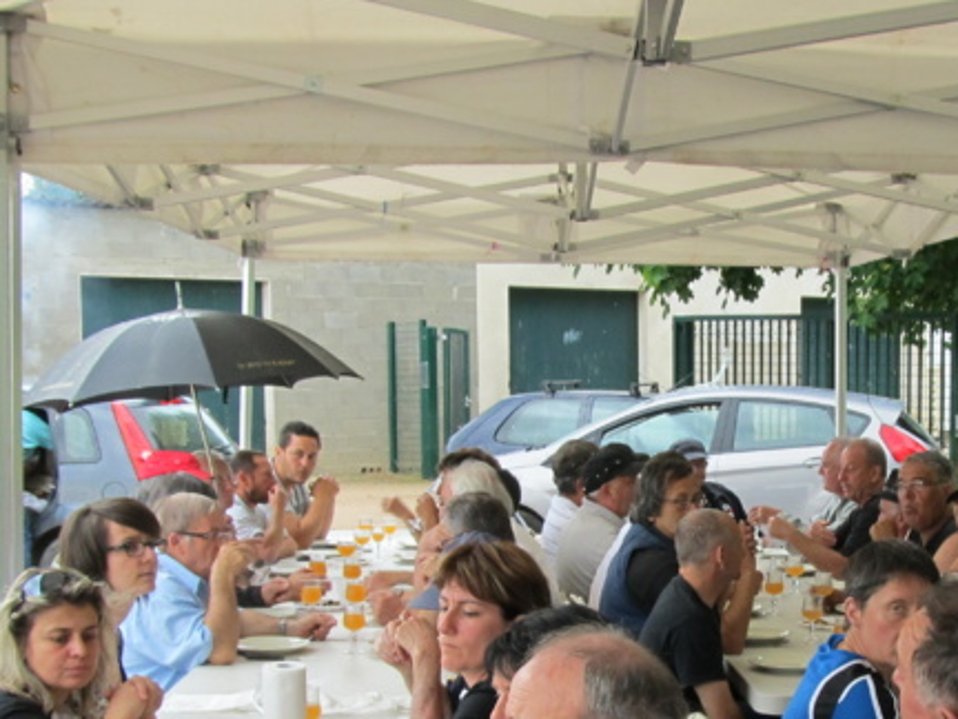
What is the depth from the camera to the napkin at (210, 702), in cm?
475.4
